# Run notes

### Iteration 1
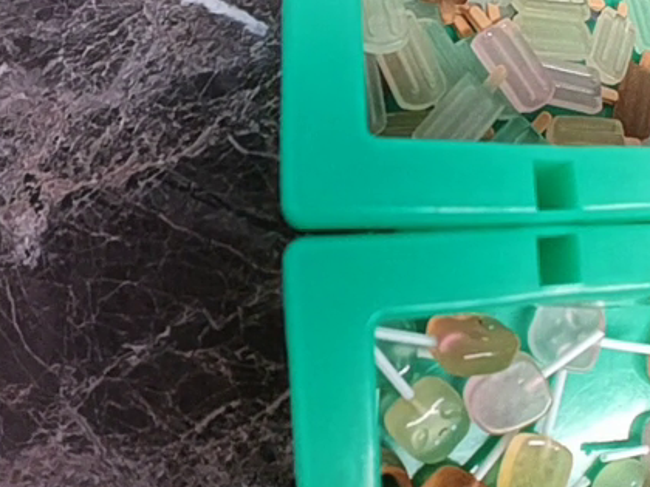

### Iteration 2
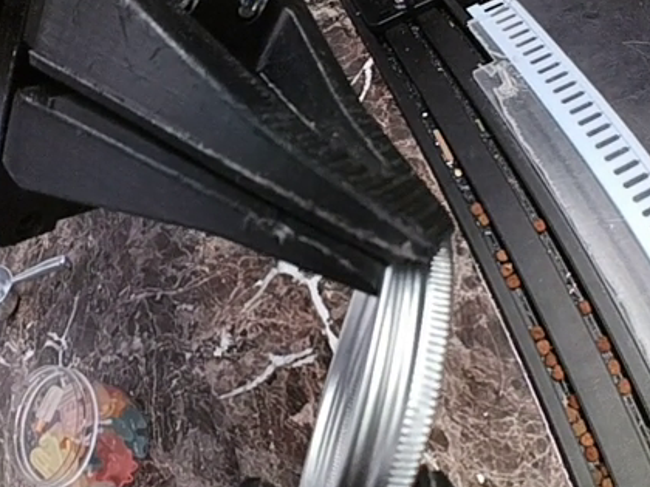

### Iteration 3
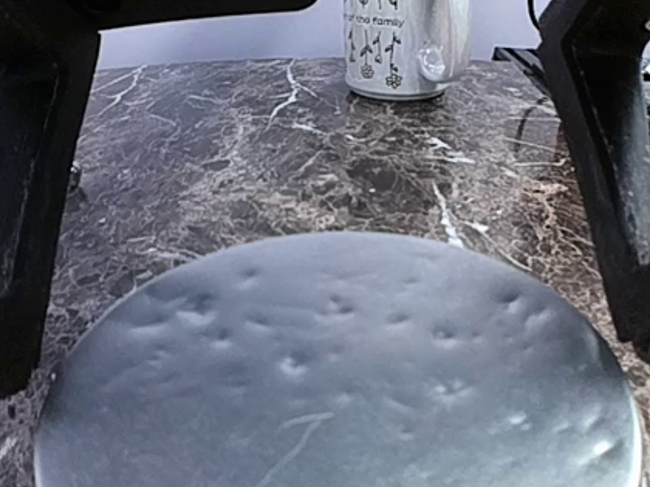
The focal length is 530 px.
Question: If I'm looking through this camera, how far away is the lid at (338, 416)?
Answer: 6.4 centimeters

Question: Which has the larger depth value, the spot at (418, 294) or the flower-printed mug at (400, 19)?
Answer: the flower-printed mug at (400, 19)

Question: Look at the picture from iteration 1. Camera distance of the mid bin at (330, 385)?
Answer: 6.1 centimeters

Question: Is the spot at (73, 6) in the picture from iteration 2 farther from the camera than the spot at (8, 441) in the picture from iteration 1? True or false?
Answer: false

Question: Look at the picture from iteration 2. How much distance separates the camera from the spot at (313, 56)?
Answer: 10.4 centimeters

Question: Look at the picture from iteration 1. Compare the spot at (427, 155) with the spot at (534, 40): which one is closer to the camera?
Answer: the spot at (427, 155)

